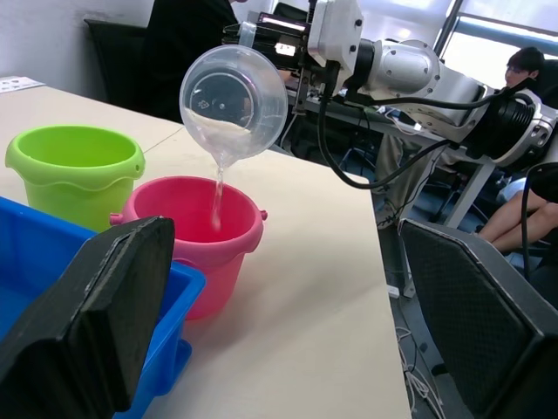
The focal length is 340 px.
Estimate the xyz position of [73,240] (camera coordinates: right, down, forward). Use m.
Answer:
(-0.156, 0.024, 0.261)

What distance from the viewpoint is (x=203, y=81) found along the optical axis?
0.281 metres

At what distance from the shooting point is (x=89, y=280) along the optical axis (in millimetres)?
62

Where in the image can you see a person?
(527,65)

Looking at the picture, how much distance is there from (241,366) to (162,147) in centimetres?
47.2

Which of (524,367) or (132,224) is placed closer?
(524,367)

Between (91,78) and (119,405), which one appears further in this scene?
(91,78)

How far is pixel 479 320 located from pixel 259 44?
303 millimetres

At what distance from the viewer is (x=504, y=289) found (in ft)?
0.203

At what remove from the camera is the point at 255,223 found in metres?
0.290

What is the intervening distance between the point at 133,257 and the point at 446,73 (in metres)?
0.346

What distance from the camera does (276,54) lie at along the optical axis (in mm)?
311

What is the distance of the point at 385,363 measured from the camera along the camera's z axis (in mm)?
322

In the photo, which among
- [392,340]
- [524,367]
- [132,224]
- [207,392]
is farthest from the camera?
[392,340]

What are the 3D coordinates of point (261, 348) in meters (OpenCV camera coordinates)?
(-0.014, 0.124, 0.303)

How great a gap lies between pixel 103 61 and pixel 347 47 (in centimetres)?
86.4

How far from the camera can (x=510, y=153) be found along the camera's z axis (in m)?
0.332

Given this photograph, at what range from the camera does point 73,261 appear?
0.218 ft
